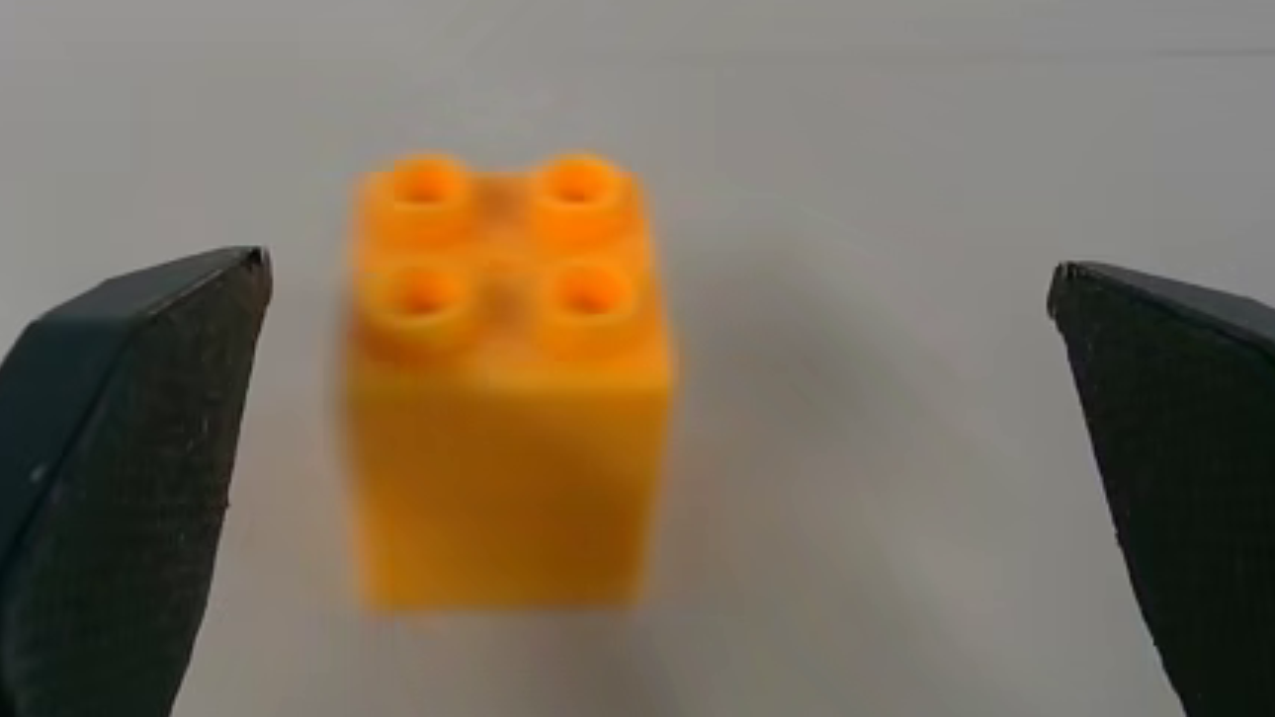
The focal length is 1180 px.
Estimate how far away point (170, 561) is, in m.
0.075
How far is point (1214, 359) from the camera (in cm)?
7.9
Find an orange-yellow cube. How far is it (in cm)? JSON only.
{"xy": [508, 368], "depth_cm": 11.6}
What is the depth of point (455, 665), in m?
0.128
